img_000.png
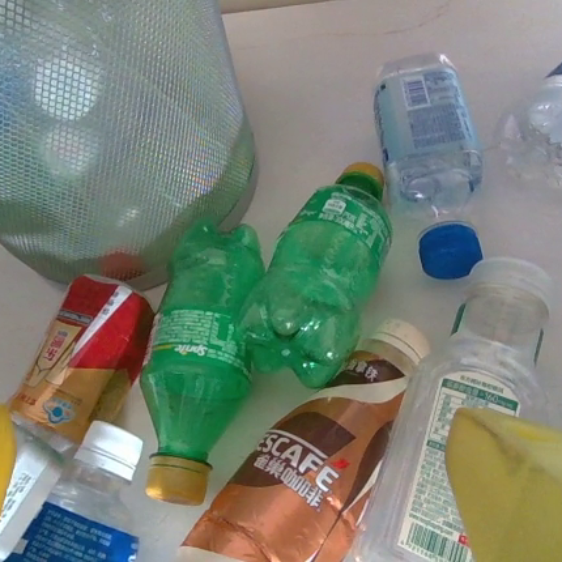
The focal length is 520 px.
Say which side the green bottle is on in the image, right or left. Left.
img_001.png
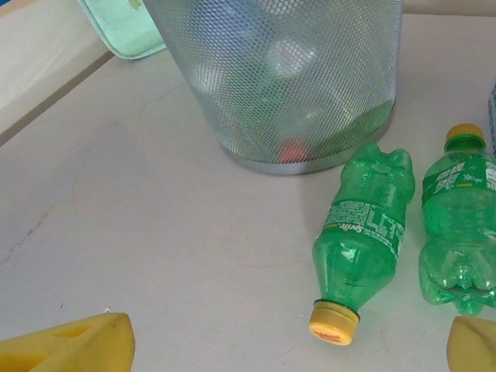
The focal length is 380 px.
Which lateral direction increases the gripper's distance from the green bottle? Left.
